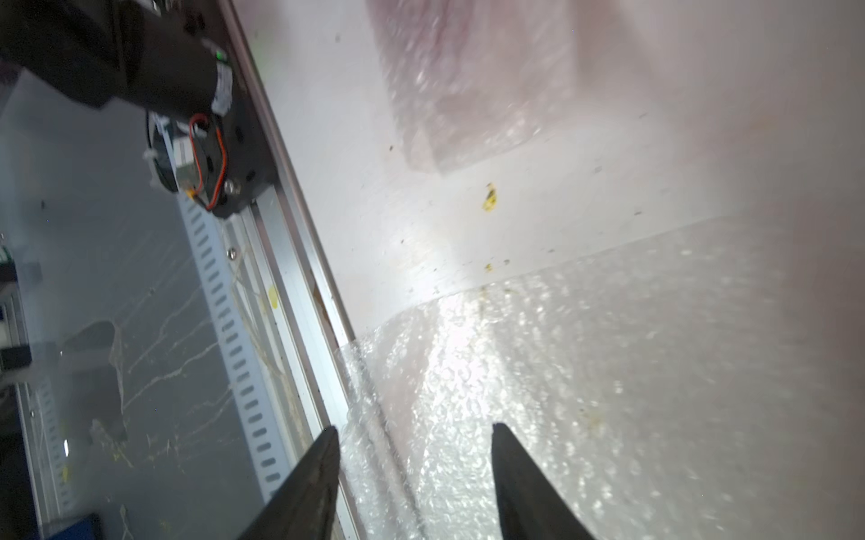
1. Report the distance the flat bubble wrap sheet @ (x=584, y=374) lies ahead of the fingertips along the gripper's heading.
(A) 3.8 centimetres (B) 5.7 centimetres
(B) 5.7 centimetres
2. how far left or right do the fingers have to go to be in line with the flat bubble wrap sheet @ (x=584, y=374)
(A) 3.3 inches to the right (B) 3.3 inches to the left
(A) 3.3 inches to the right
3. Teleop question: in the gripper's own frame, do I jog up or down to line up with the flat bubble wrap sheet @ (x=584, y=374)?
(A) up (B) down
(B) down
